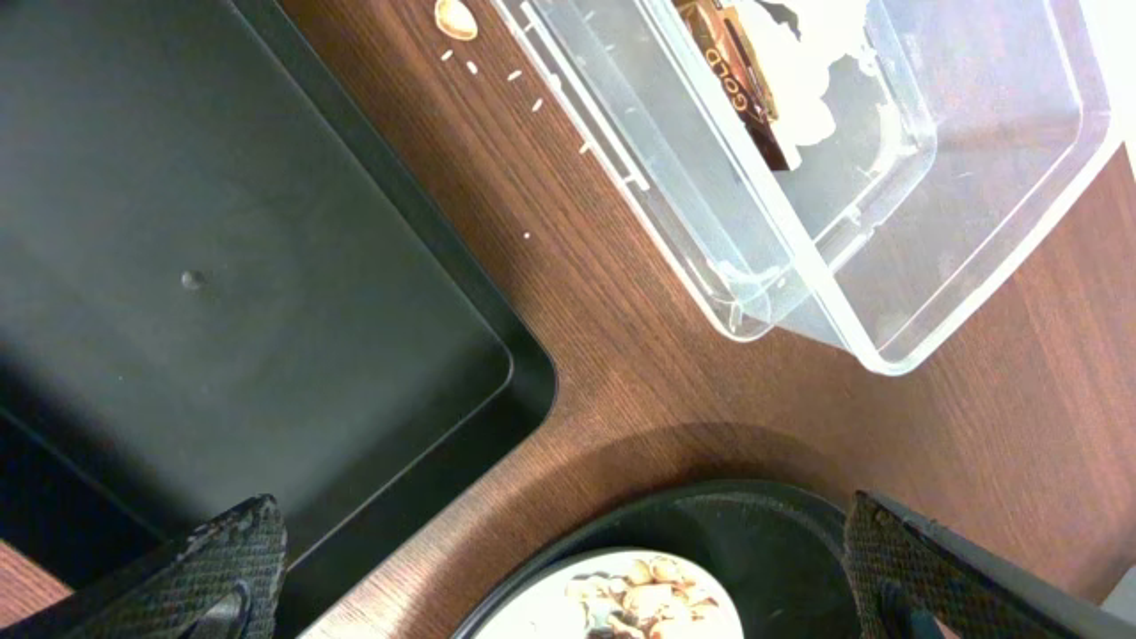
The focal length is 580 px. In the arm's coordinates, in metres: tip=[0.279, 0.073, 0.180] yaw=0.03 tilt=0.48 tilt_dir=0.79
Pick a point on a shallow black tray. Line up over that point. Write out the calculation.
Shallow black tray: at (267, 339)
Spot straight below the gripper: (426, 340)
Gap right in the picture ≈ -0.068 m
Gap up in the picture ≈ 0.004 m
Picture right, in the arm's axes = (cos(yaw), sin(yaw)) = (cos(0.03), sin(0.03)) = (1.000, 0.030)
Picture up, in the arm's axes = (-sin(yaw), cos(yaw)) = (-0.030, 1.000)
Move = gap right × picture right + gap up × picture up = -0.068 × (1.000, 0.030) + 0.004 × (-0.030, 1.000) = (-0.068, 0.002) m
Goal = tip + move = (0.279, 0.073) + (-0.068, 0.002) = (0.211, 0.075) m
Length of the move = √((-0.068)² + 0.002²) = 0.068 m
Lined up before moving (within 0.02 m)? 0.068 ≥ 0.02, so no
